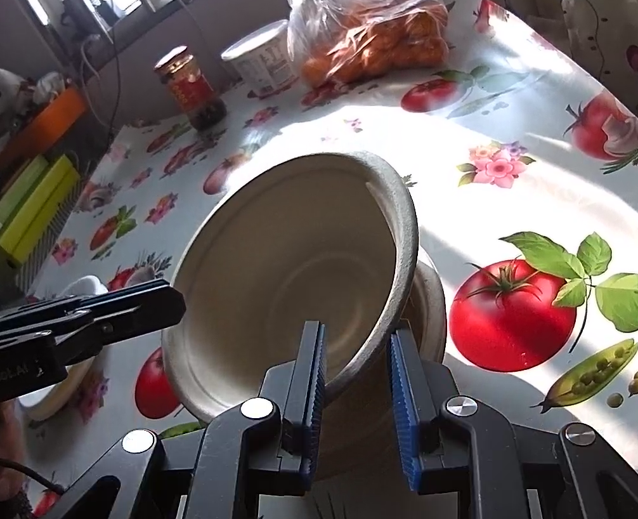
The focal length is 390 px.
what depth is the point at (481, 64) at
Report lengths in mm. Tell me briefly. About 352mm from the camera.
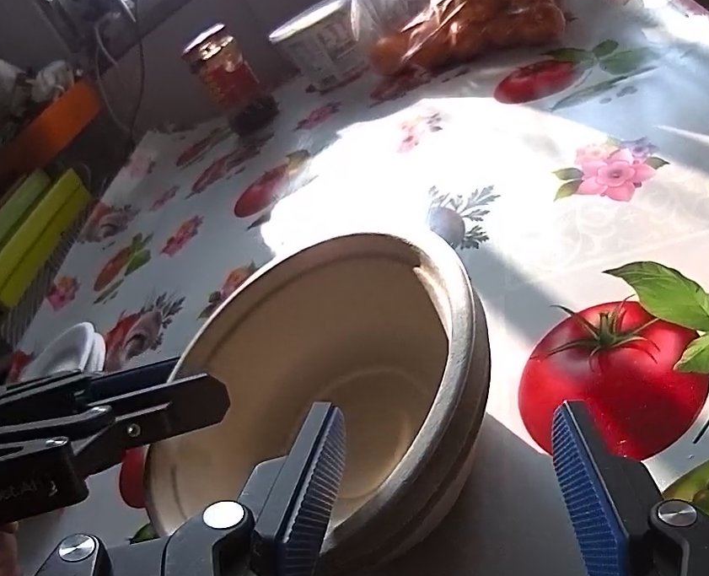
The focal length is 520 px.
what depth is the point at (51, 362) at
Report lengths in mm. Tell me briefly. About 440mm from the camera.
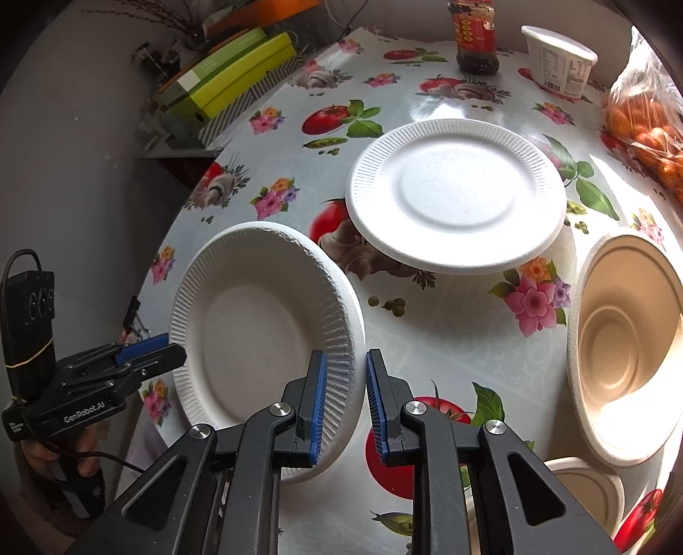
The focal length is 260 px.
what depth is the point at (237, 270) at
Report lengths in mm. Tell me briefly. About 170mm from the camera.
